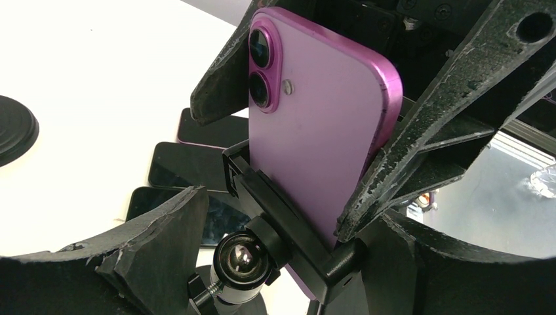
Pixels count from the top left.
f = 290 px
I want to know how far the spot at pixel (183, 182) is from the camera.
About 36.0 centimetres.

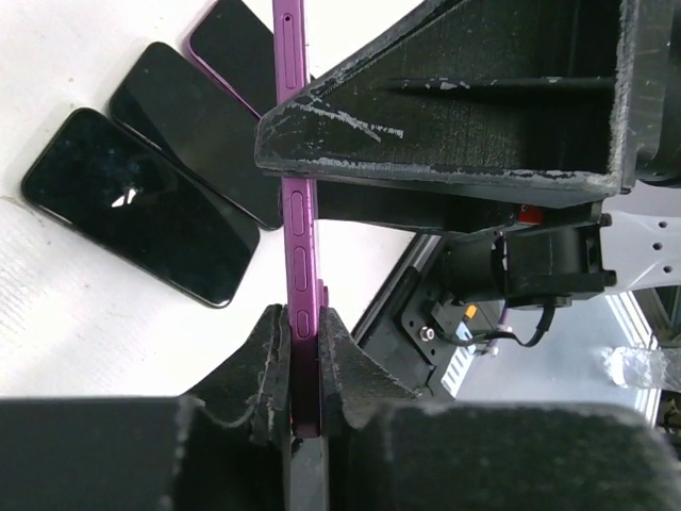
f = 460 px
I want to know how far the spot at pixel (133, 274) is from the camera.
About 28.4 centimetres.

